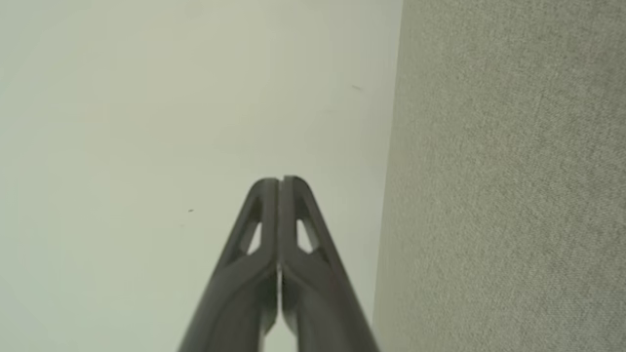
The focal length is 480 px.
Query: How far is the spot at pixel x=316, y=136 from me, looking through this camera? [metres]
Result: 0.658 m
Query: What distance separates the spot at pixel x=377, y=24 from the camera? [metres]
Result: 0.605 m
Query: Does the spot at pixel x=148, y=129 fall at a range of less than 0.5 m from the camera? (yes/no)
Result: No
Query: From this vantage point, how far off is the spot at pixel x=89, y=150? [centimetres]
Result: 61.4 cm
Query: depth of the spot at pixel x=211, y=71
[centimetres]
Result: 60.7 cm
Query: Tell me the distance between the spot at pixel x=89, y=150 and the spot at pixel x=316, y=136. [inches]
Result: 11.9 in
